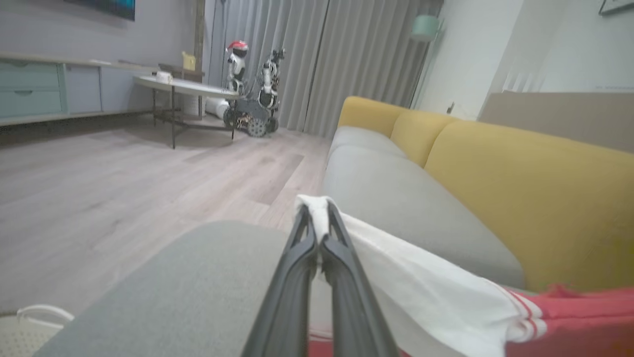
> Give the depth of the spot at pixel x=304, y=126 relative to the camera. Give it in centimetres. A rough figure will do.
The depth is 363 centimetres.
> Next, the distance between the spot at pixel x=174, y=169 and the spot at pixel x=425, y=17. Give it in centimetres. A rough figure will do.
I'd say 293 centimetres.
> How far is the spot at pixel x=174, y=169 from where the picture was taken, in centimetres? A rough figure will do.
Estimated at 147 centimetres.
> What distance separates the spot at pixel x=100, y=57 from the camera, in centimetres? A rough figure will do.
190 centimetres from the camera.
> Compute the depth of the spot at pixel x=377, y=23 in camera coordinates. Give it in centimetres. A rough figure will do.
I'd say 311 centimetres.
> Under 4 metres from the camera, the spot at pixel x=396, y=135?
yes
